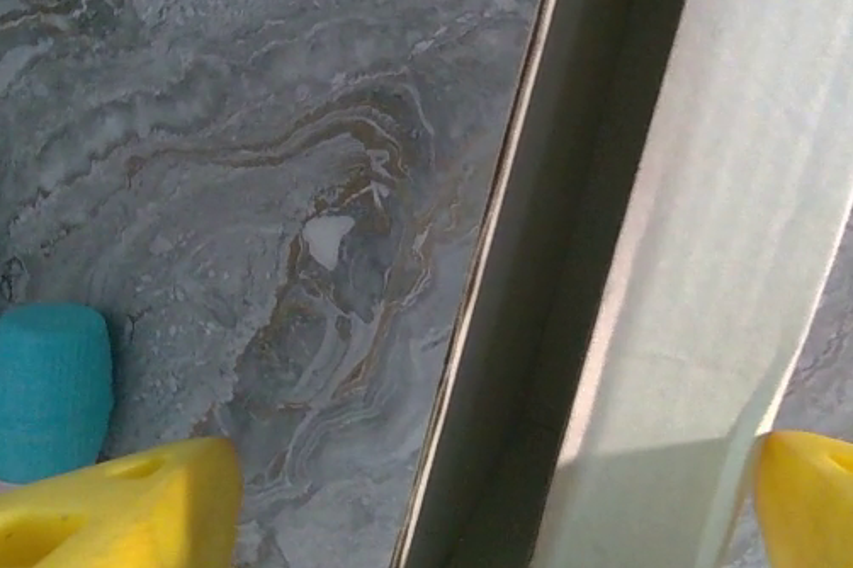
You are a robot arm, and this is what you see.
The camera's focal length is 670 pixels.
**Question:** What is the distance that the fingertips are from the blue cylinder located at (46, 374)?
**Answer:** 8.7 inches

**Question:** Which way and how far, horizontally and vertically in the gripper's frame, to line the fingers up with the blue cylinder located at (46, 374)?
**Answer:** 6.4 inches to the left, 3.3 inches down

